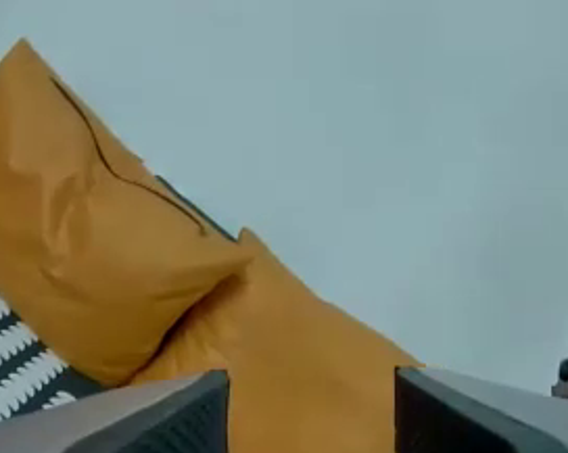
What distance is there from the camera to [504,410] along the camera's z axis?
5.6 centimetres

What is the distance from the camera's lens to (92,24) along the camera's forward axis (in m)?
0.586

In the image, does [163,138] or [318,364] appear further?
[163,138]

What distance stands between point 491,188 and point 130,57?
788 mm

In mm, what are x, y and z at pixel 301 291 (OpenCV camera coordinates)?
(29, 110, 528)

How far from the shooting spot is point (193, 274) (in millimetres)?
401

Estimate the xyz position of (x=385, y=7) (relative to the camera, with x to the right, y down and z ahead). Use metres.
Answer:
(0.184, -0.411, 0.499)

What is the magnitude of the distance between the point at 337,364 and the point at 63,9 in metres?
0.965

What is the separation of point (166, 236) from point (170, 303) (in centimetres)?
8.8

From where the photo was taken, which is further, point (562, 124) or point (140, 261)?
point (562, 124)

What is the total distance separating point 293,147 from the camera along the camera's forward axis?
0.587 metres

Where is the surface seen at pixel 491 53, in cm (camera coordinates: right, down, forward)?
(38.5, -32.6, 47.5)

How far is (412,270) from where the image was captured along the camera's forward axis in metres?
0.593

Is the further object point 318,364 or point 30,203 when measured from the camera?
point 318,364

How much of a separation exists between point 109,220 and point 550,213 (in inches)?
30.84

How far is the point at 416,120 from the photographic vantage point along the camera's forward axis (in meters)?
0.534

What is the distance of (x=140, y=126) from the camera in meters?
0.621

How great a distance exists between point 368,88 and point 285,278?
1.228ft

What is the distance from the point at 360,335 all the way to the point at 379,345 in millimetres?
47

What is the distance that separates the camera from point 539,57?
455 millimetres

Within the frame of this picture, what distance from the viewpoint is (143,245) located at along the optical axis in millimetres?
392
